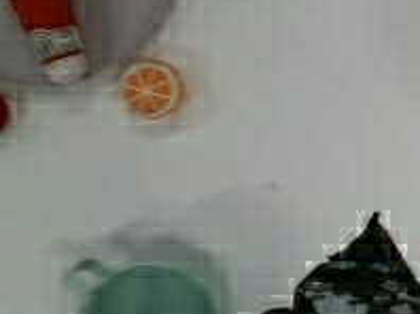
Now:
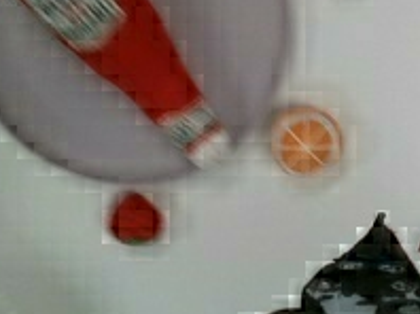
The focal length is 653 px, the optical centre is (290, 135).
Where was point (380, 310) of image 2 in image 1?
on the gripper
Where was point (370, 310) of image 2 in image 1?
on the gripper
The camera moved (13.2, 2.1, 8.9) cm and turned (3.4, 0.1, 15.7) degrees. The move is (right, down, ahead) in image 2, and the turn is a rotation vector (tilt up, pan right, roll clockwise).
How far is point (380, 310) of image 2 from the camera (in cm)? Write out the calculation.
Same point in image 1: it moves with the camera, so can't triangulate
Estimated depth ≈ 11.3 cm
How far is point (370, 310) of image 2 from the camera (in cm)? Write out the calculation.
Same point in image 1: it moves with the camera, so can't triangulate
Estimated depth ≈ 11.8 cm
